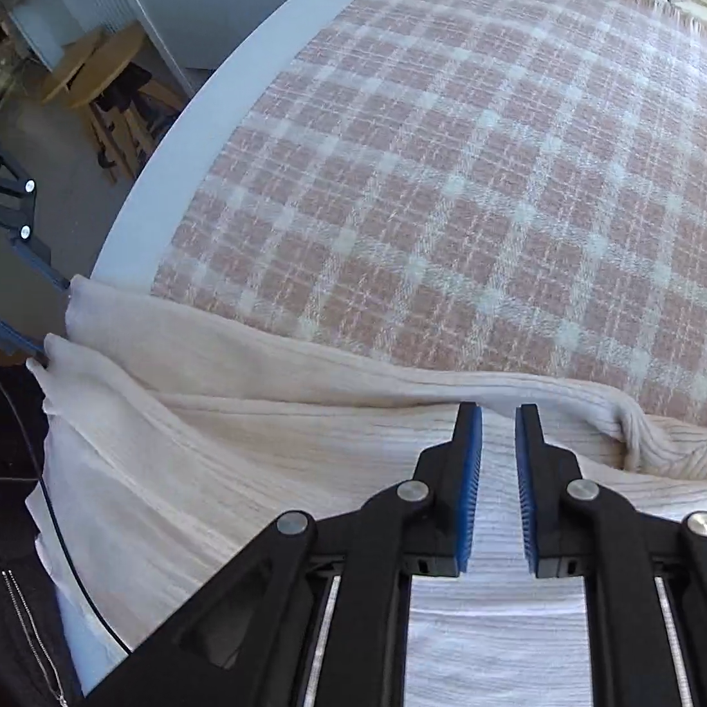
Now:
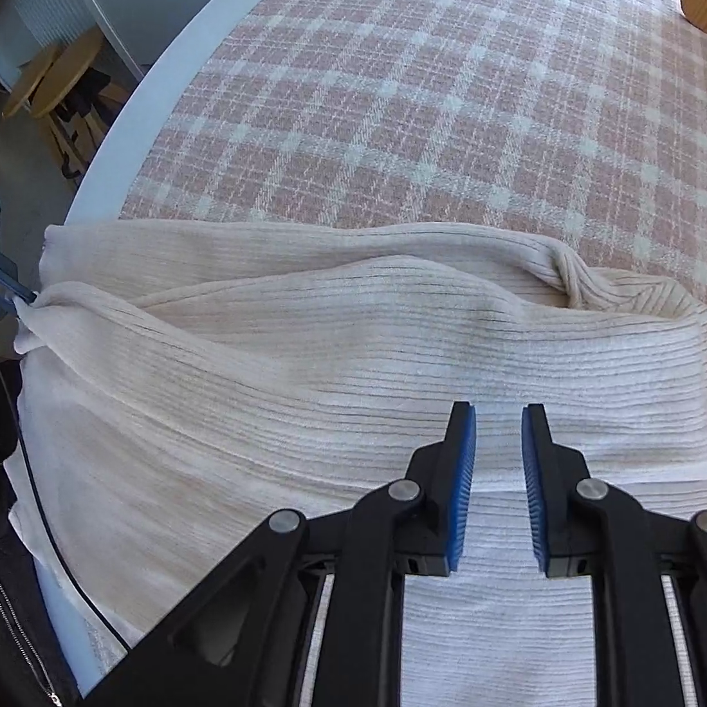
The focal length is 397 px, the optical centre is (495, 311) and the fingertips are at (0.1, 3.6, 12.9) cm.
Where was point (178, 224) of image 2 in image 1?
[218, 324]
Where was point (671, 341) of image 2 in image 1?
out of view
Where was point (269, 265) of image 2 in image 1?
[324, 394]
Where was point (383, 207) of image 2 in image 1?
[446, 337]
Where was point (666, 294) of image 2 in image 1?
out of view
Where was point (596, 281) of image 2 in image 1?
[656, 437]
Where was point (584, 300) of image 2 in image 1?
[641, 457]
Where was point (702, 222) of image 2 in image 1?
out of view
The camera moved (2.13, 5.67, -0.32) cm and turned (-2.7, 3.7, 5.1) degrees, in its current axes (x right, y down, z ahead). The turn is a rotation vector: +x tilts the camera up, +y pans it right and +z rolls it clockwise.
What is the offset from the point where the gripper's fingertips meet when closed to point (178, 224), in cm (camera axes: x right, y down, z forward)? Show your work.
Match in image 1: (218, 324)
Lens distortion: too large to triangulate
Estimated depth ~ 15.5 cm
Right of the camera ~ -16.6 cm
Down from the camera ~ -4.6 cm
From the fingertips = (right, down, depth) - fingertips = (-16.6, -4.6, 15.5) - (0.1, 3.6, 12.9) = (-16.7, -8.2, 2.6) cm
Between the fingers? no
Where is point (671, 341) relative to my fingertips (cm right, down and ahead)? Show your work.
Match in image 1: out of view, so can't triangulate
Estimated depth ~ 16.3 cm
Right of the camera ~ 7.8 cm
Down from the camera ~ 1.4 cm
From the fingertips = (right, down, depth) - fingertips = (7.8, 1.4, 16.3) - (0.1, 3.6, 12.9) = (7.7, -2.2, 3.4) cm
Between the fingers? no
